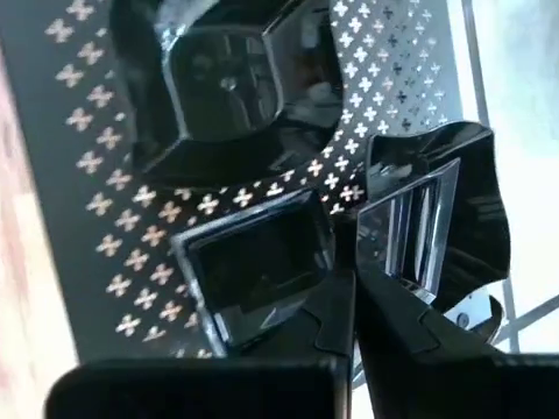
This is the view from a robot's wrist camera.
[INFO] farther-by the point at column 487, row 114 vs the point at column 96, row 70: 1.575 m.
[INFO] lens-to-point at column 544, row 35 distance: 1.918 m.
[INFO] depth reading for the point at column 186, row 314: 0.161 m.
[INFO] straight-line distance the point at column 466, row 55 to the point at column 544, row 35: 0.691 m.
